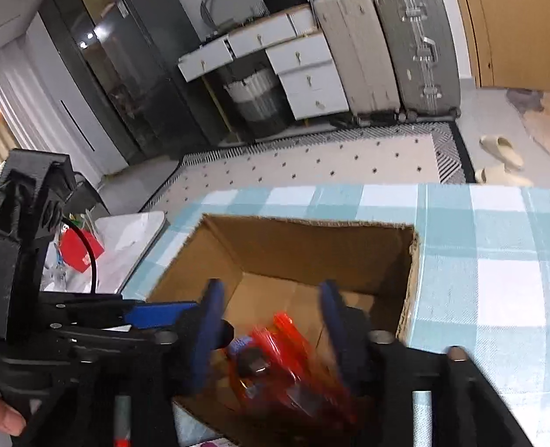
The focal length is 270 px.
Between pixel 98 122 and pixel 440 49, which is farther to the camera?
pixel 98 122

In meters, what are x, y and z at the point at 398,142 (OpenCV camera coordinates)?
(0.692, -0.452, 1.345)

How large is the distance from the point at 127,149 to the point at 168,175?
879 mm

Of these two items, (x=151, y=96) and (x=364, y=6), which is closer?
(x=364, y=6)

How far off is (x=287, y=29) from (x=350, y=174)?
1.010 metres

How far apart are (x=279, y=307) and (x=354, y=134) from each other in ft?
5.021

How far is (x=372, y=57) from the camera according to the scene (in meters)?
1.281

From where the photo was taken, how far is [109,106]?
7.407ft

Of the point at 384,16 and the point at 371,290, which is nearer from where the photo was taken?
the point at 371,290

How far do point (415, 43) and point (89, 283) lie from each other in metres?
1.860

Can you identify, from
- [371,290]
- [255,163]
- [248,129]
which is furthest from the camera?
[248,129]

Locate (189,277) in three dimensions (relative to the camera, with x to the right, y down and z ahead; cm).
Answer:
(-9.1, 5.7, 27.3)

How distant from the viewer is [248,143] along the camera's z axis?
2107 millimetres

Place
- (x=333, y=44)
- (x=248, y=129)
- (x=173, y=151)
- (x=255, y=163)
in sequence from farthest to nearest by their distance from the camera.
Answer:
(x=173, y=151)
(x=248, y=129)
(x=255, y=163)
(x=333, y=44)

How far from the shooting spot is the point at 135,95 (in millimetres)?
2041

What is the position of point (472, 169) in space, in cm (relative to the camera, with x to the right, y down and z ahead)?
(90.2, -24.5, 96.4)

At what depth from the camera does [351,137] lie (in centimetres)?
156.8

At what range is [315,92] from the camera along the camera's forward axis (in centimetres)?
161.6

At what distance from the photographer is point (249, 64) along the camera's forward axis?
173.3 centimetres

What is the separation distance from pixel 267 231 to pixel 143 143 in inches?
111.12

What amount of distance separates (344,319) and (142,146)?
301.9cm

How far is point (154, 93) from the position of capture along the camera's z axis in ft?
6.461

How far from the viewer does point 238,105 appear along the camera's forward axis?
1902mm
